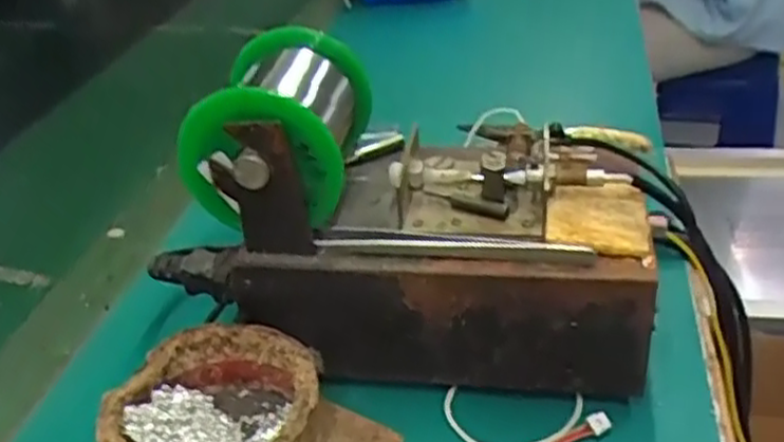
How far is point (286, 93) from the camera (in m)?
0.325
